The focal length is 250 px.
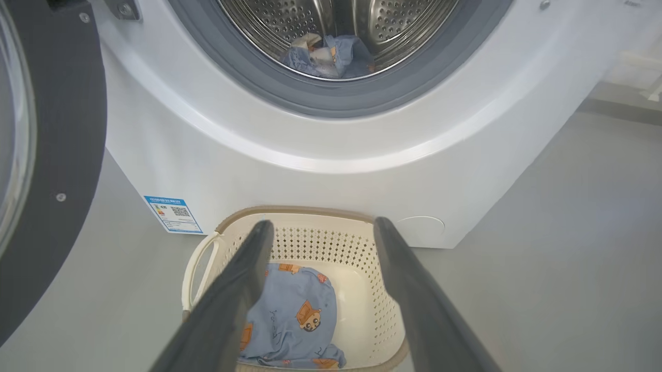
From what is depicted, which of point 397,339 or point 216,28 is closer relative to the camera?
point 216,28

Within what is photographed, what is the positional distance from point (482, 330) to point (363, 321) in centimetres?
19.8

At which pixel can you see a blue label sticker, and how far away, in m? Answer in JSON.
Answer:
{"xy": [173, 215], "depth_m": 0.417}

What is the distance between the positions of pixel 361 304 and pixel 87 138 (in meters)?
0.419

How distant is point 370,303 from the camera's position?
0.422m

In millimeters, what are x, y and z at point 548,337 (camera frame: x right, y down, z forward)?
(367, 264, 403)

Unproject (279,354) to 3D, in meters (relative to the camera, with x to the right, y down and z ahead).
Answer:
(-0.074, 0.252, 0.358)

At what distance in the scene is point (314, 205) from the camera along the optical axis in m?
0.395

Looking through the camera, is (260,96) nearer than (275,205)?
Yes

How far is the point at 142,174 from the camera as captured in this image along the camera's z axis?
34.6 centimetres

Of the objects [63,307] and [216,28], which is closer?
[216,28]

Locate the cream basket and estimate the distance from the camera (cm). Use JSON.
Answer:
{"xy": [289, 211], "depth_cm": 39.2}

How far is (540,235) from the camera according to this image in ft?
1.813

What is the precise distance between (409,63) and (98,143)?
0.308 metres

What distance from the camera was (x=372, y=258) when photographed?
16.94 inches

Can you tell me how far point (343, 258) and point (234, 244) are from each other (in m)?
0.191

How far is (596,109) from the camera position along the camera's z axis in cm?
101.6

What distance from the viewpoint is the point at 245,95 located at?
0.279 meters

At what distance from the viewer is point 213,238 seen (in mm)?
348
